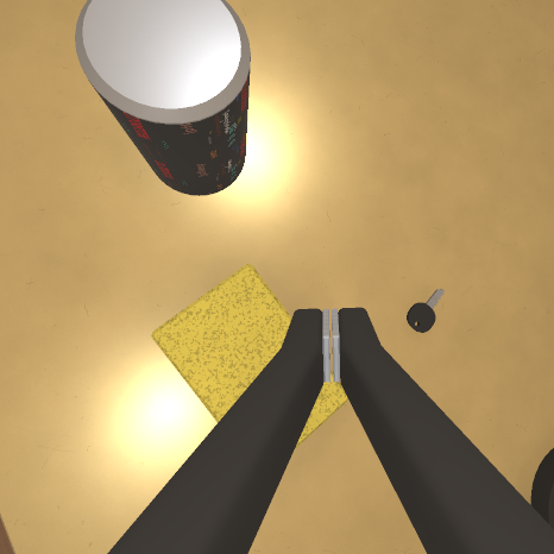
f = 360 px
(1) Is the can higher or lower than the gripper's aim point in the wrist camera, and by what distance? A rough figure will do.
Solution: Up: 0.08m
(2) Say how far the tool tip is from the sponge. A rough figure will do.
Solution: ~0.12m
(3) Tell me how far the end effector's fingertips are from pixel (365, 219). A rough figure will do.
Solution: ~0.17m
